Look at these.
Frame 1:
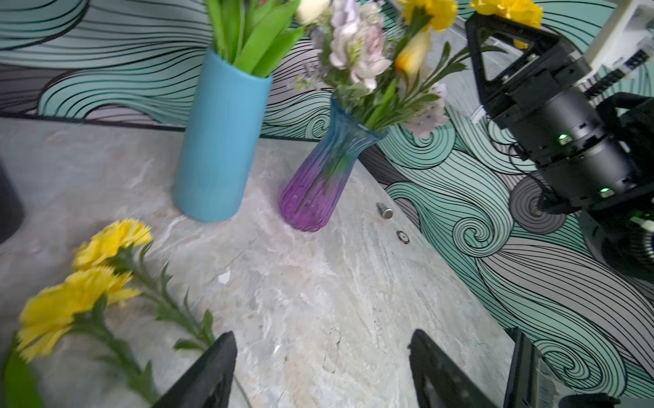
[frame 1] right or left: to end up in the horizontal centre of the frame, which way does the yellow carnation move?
right

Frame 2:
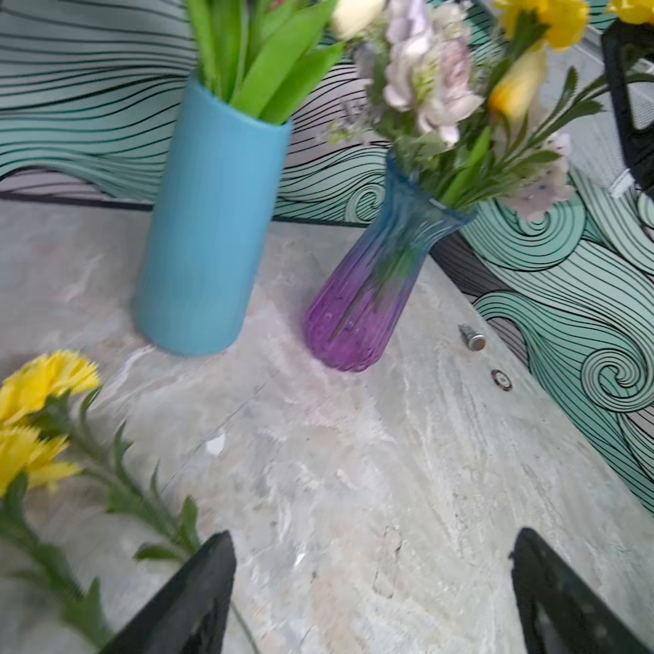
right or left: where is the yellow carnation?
left

